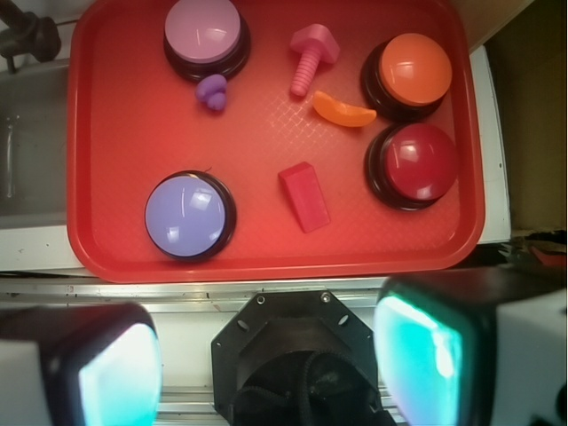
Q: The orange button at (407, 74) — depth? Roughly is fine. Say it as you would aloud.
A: twenty-five centimetres
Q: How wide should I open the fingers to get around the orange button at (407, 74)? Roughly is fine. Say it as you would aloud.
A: seven centimetres
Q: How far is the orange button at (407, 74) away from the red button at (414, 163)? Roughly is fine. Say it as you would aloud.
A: eight centimetres
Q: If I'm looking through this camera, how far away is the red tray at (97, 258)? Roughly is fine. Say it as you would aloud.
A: twenty-eight centimetres
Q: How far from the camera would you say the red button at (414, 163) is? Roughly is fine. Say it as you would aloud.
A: twenty-six centimetres
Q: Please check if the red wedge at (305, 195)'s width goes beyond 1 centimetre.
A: yes
